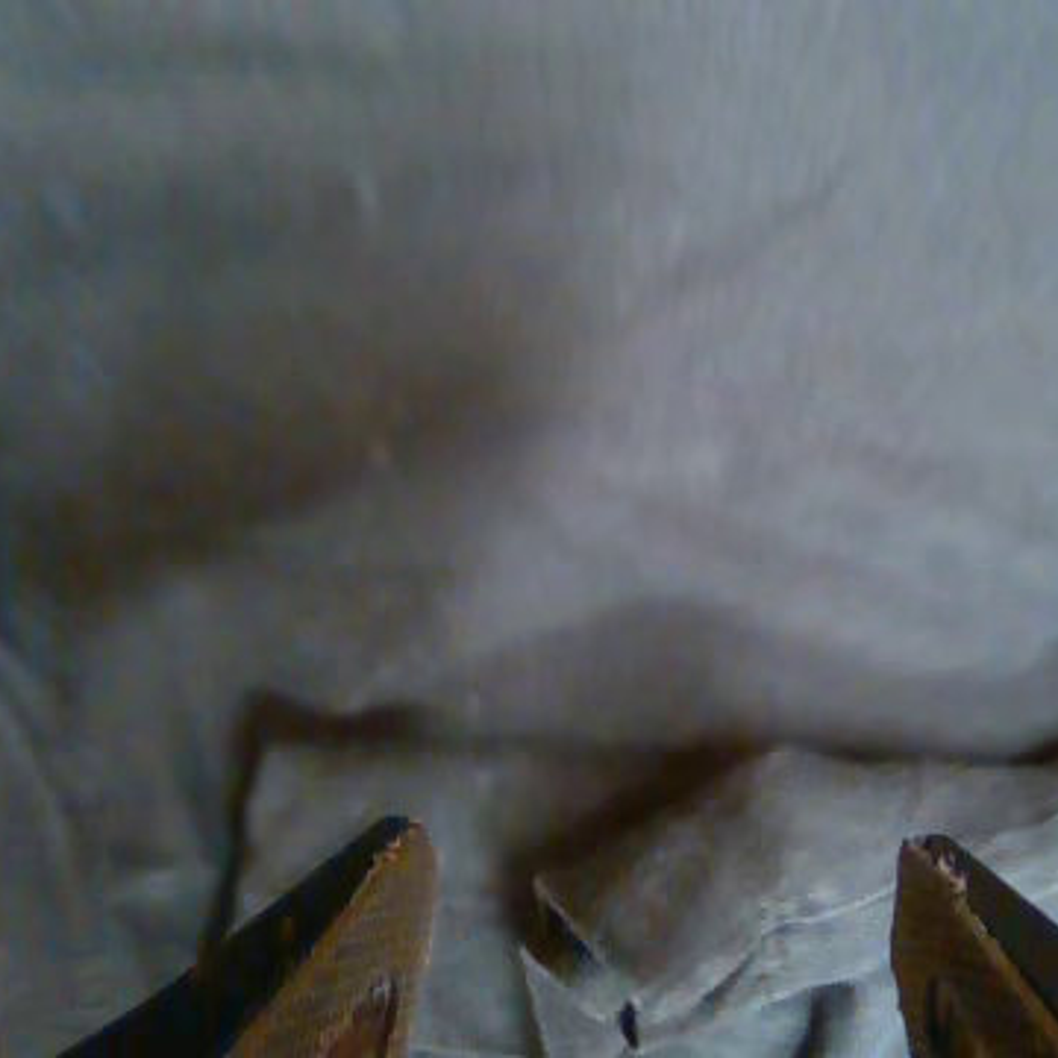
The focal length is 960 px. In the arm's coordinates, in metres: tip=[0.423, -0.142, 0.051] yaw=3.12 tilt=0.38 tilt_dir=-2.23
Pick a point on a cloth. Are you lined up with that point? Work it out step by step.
Cloth: pixel (645, 383)
Going straight down, the gripper lands at: (576, 682)
Offset right in the picture ≈ 0.010 m
Offset up in the picture ≈ 0.048 m
Picture right, in the arm's axes = (cos(yaw), sin(yaw)) = (cos(3.12), sin(3.12)) = (-1.000, 0.022)
Picture up, in the arm's axes = (-sin(yaw), cos(yaw)) = (-0.022, -1.000)
Move = offset right × picture right + offset up × picture up = 0.010 × (-1.000, 0.022) + 0.048 × (-0.022, -1.000) = (-0.011, -0.048) m
New position = tip + move = (0.423, -0.142) + (-0.011, -0.048) = (0.412, -0.190) m
Length of the move = √((-0.011)² + (-0.048)²) = 0.049 m
Lined up (within 0.02 m)? 0.049 ≥ 0.02, so no
